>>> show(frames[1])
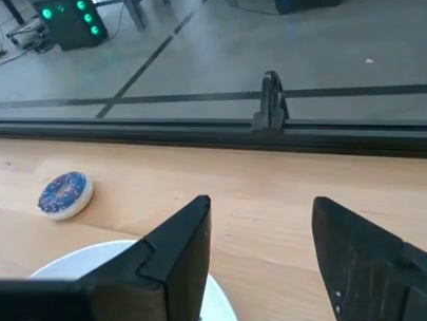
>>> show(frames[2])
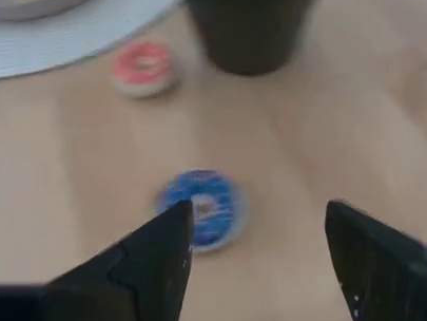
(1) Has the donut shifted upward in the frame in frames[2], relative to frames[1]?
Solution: Yes
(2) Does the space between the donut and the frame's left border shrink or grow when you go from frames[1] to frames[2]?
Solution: Grow
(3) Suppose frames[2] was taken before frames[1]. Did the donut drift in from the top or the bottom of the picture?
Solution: The top
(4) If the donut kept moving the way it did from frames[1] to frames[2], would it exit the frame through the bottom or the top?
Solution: The top
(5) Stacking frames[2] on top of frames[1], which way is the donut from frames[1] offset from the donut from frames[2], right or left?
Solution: Left
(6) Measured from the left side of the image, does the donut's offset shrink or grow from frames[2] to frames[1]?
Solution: Shrink
